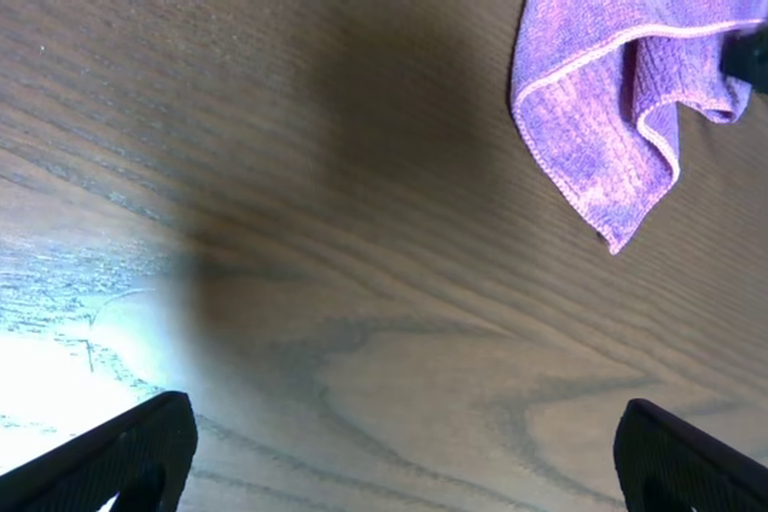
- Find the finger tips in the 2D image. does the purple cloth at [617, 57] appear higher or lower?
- In the 2D image, the purple cloth at [617, 57] appears higher than the finger tips.
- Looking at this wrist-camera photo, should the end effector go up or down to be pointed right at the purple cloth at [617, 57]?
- The answer is up.
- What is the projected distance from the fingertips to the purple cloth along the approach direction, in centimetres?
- About 18.3 cm.
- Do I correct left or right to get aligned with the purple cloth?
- That's right.
